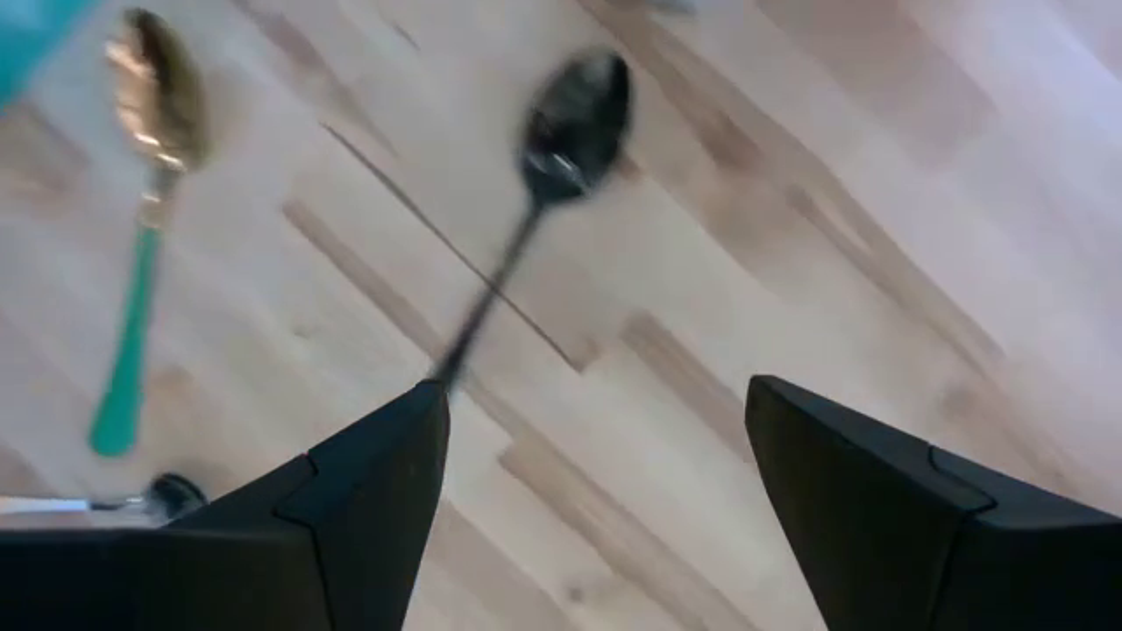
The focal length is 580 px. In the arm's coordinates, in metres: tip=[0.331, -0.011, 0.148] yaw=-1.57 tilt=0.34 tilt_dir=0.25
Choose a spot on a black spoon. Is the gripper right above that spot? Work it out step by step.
Black spoon: pixel (561, 130)
Spot straight below the gripper: (609, 341)
Offset right in the image: about -0.020 m
Offset up in the image: about 0.091 m
Image right, in the arm's axes = (cos(yaw), sin(yaw)) = (cos(-1.57), sin(-1.57)) = (0.001, -1.000)
Image up, in the arm's axes = (-sin(yaw), cos(yaw)) = (1.000, 0.001)
Move = offset right * image right + offset up * image up = -0.020 * (0.001, -1.000) + 0.091 * (1.000, 0.001) = (0.091, 0.020) m
Goal = tip + move = (0.331, -0.011) + (0.091, 0.020) = (0.422, 0.009) m
Length of the move = sqrt(0.091^2 + 0.020^2) = 0.093 m
Lined up (within 0.02 m)? 0.093 >= 0.02, so no
